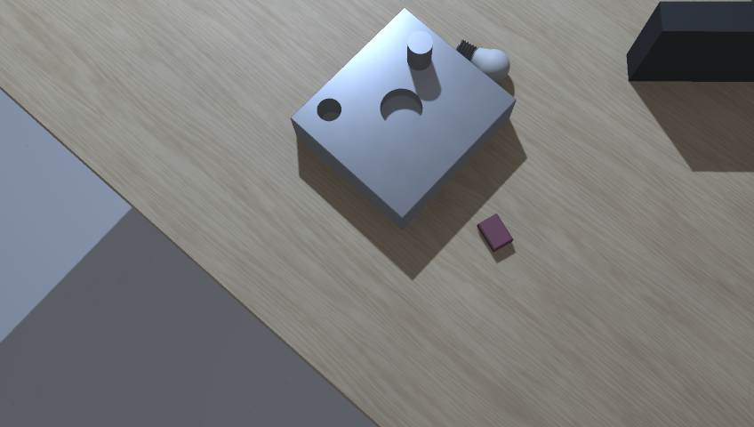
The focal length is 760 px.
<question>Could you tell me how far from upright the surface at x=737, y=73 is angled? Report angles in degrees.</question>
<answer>0 deg</answer>
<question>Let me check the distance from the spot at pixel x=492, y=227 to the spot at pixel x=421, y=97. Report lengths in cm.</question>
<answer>13 cm</answer>
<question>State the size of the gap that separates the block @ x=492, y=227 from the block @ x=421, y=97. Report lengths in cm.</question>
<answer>4 cm</answer>
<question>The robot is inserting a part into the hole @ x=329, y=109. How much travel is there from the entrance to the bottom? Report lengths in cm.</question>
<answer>3 cm</answer>
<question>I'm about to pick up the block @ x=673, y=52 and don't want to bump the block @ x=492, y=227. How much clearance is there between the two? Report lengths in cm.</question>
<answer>18 cm</answer>
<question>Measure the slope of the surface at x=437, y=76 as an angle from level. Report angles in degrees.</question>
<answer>0 deg</answer>
